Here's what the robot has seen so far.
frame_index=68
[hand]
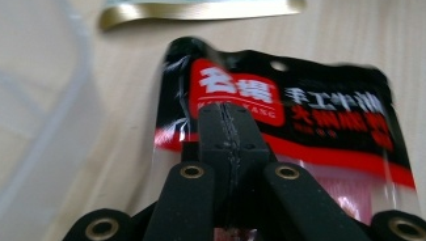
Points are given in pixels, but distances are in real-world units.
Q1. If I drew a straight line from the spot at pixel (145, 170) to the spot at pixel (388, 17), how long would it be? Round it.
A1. Best guess: 7 in.

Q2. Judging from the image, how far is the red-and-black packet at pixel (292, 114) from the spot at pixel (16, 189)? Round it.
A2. roughly 5 in

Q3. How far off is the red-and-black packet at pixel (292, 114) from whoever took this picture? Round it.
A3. It's 5 in away.

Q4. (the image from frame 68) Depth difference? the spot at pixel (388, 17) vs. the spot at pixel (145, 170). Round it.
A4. Around 2 in, I think.

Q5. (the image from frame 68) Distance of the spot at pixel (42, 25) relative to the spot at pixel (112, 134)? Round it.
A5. About 3 in, straight-line.

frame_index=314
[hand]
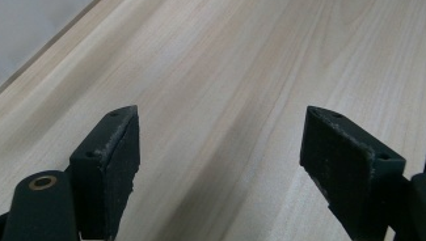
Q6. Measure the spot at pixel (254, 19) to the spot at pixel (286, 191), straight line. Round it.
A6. They're about 4 in apart.

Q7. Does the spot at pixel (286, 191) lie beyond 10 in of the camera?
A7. no

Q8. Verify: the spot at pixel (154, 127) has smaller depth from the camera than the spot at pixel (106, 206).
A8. no

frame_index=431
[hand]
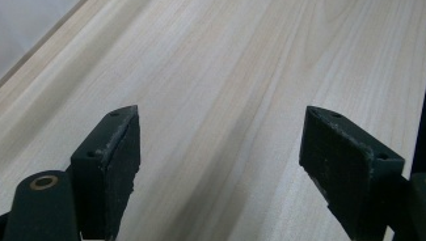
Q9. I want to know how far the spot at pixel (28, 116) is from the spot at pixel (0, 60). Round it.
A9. Looks like 1 in.

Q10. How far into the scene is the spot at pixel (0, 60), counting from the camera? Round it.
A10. That's 5 in.

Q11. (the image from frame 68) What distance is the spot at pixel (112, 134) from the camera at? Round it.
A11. Its depth is about 5 in.

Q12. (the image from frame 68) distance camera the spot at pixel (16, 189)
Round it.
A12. That's 5 in.

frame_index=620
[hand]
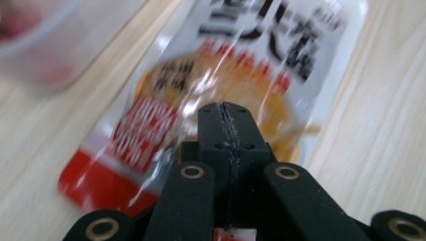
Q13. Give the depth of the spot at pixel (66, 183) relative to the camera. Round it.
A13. That's 5 in.

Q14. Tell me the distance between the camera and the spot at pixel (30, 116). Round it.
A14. The camera is 5 in from the spot at pixel (30, 116).

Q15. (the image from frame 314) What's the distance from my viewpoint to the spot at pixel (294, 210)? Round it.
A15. Estimated at 5 in.

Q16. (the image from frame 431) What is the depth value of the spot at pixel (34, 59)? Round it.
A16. Depth: 5 in.

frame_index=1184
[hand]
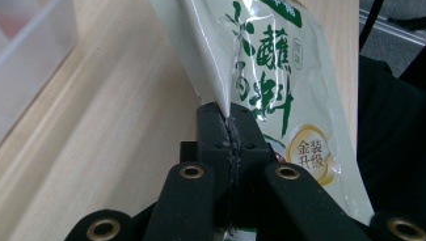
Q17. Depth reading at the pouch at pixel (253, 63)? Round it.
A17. Looks like 5 in.

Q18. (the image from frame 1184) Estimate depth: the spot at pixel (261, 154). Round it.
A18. I'd estimate 3 in.

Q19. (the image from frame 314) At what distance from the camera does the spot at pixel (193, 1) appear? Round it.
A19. It's 7 in away.

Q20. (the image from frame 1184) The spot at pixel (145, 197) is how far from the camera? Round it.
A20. It's about 6 in away.

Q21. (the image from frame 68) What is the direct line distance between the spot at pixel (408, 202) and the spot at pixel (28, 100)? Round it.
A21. Just about 7 in.

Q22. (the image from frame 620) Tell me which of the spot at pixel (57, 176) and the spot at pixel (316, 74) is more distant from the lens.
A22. The spot at pixel (316, 74) is the more distant one.

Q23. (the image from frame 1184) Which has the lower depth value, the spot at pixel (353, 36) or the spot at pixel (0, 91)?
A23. The spot at pixel (0, 91) is in front.

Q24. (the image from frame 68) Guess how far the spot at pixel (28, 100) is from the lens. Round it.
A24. Roughly 5 in from the viewpoint.

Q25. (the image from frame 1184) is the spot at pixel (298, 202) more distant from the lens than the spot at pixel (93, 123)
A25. no

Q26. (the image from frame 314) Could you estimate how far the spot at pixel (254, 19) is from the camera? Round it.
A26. Around 7 in.

